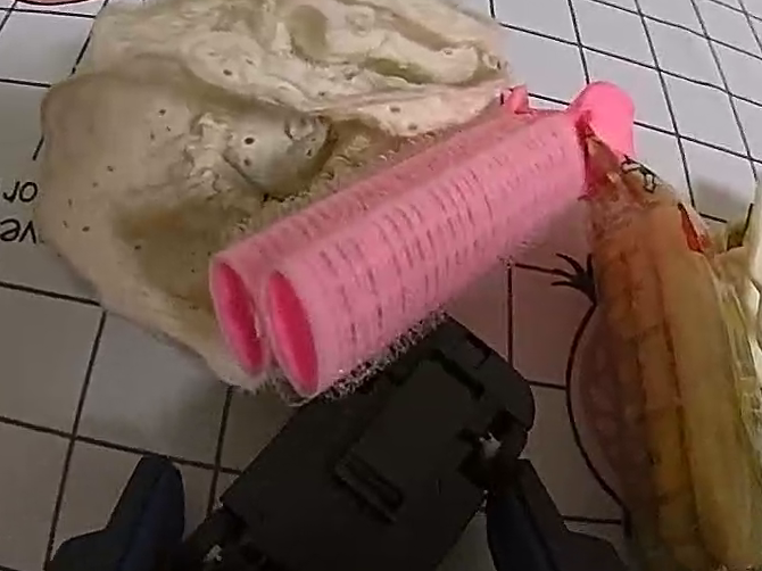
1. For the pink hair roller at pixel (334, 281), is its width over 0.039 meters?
no
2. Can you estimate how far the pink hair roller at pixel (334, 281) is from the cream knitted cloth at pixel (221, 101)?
0.056 meters
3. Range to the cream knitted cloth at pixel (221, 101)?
0.129 meters
